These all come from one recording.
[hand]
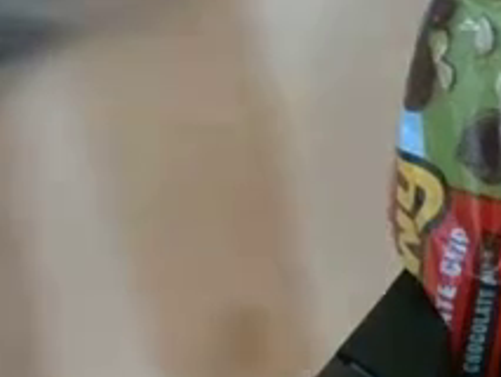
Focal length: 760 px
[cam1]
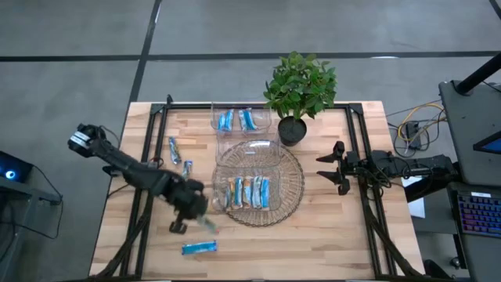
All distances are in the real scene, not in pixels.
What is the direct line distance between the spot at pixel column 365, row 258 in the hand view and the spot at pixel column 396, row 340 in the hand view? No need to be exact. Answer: ~5 in
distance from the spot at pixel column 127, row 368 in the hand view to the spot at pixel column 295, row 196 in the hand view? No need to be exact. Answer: ~2 in
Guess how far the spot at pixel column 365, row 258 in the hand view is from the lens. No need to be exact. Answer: ~8 in
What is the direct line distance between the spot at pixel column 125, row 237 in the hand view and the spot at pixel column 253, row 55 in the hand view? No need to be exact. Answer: ~2 in
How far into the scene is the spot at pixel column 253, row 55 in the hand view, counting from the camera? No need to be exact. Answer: ~8 in
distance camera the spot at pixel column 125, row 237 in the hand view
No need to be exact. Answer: ~8 in
